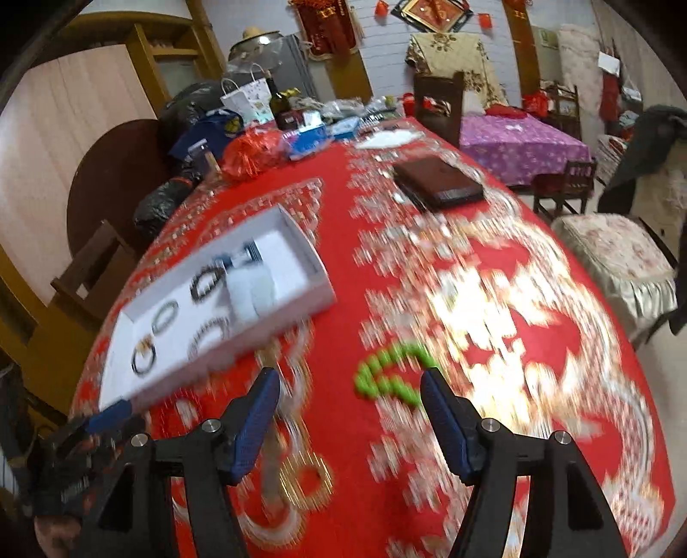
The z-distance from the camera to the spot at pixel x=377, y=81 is 76.3 in.
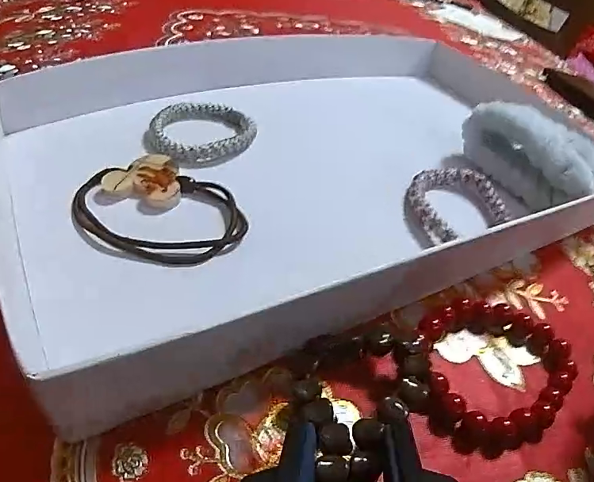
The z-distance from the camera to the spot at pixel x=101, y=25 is 16.7 in.
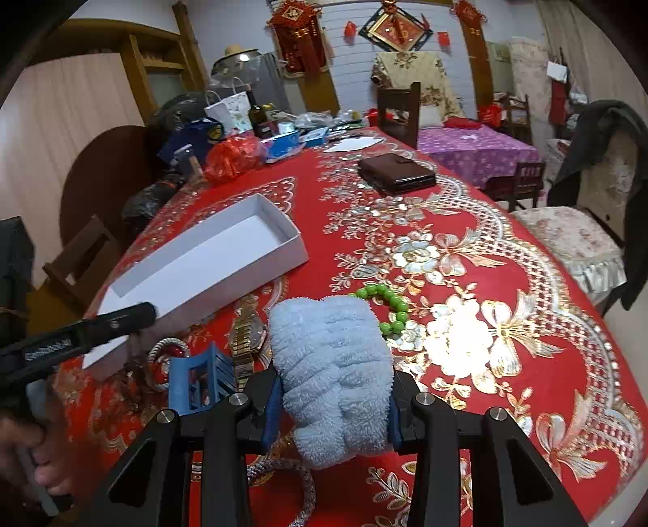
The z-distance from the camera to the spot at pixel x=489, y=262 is 8.0 in.
